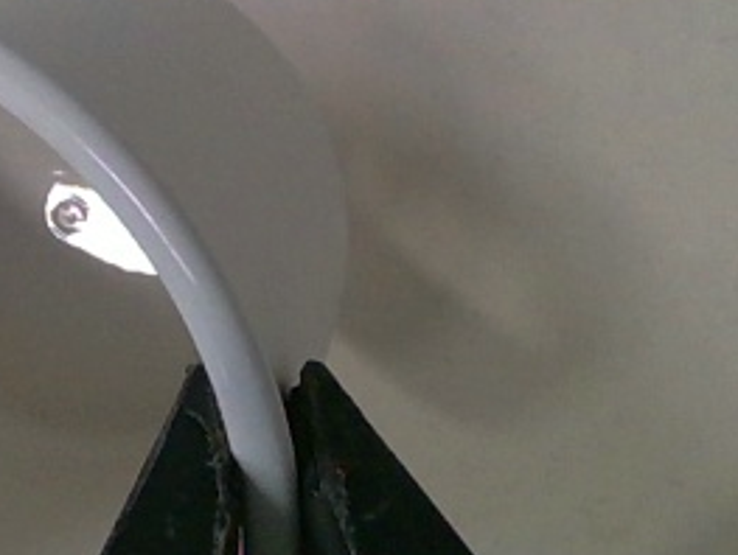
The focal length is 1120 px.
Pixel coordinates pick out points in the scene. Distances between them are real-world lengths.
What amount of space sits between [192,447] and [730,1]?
137 mm

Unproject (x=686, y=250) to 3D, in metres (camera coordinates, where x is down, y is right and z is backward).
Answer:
(-0.005, 0.051, -0.195)

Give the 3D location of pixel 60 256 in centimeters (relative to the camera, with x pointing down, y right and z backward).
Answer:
(-0.3, -4.9, -17.2)

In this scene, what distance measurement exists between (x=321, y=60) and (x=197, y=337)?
0.375 ft

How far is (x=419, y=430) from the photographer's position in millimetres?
200

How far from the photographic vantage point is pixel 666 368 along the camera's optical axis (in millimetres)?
198

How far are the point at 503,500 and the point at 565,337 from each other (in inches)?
1.18

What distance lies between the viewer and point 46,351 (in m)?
0.17

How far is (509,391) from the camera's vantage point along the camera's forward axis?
0.654 feet

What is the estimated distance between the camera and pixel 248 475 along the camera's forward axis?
0.09 meters

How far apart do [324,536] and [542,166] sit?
0.12m

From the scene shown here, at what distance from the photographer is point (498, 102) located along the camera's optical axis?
19.1 centimetres

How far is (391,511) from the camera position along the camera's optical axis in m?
0.08

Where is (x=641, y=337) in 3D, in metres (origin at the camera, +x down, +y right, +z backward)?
(0.009, 0.044, -0.198)

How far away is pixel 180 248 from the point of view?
0.08 m

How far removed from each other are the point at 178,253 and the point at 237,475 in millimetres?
18

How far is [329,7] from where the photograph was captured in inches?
7.42

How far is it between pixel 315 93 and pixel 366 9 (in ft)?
0.05
